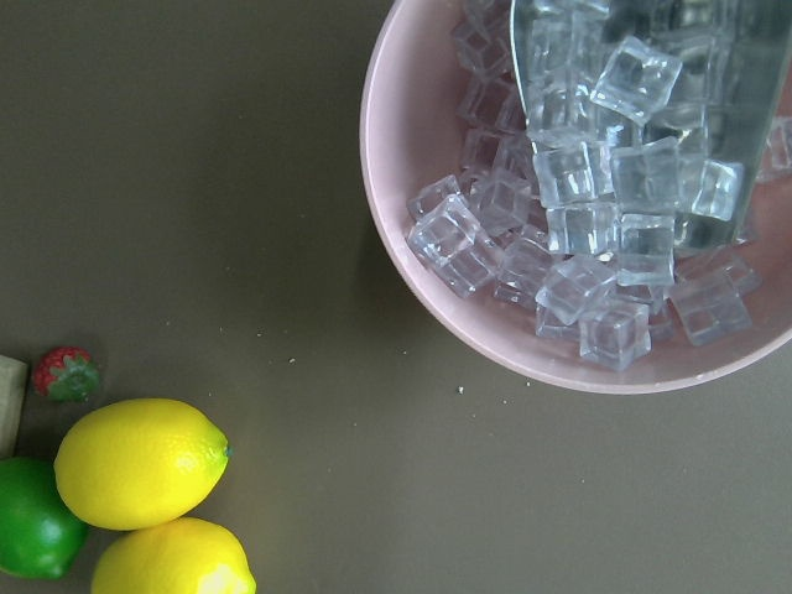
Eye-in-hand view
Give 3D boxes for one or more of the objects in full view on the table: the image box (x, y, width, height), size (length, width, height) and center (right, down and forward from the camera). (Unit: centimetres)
yellow lemon: [54, 398, 175, 132]; [7.8, 6.1, 6.3]; [-13.0, 8.5, 31.1] cm
red strawberry: [32, 346, 67, 55]; [2.9, 2.8, 3.0]; [-18.5, 4.3, 33.1] cm

